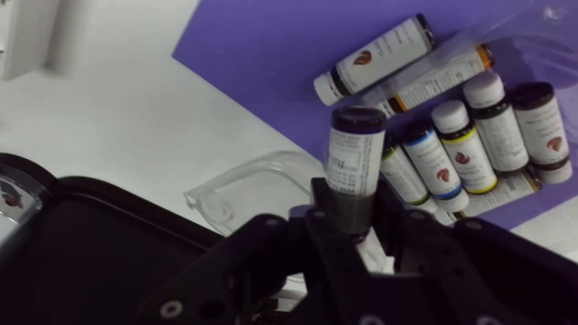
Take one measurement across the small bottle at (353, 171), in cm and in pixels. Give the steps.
Actual span ≈ 2.5 cm
Opposite edges: (325, 168), (379, 175)
Apparent span = √((379 - 325)² + (175 - 168)²) = 54 px
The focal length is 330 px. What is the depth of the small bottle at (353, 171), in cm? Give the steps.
Depth = focal length · actual span / apparent span = 330 · 2.5 / 54 = 15.3 cm
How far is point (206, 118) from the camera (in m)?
0.279
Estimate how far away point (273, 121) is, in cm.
27.3
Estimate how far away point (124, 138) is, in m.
0.303
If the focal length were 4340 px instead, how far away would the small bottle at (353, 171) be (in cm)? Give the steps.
Depth = focal length · actual span / apparent span = 4340 · 2.5 / 54 = 200.9 cm
